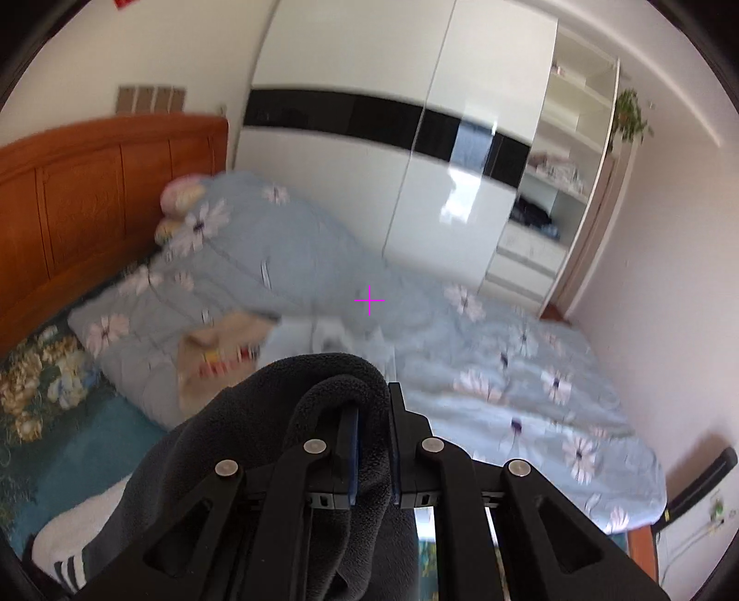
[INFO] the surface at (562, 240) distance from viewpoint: 1442mm
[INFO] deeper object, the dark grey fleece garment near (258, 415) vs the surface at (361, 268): the surface at (361, 268)
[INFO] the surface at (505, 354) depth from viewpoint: 917mm
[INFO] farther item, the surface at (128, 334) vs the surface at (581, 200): the surface at (581, 200)
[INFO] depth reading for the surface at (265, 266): 866mm
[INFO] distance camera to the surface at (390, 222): 1475mm
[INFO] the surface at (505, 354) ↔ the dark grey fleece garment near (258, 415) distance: 968mm
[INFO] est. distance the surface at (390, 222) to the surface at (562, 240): 1105mm
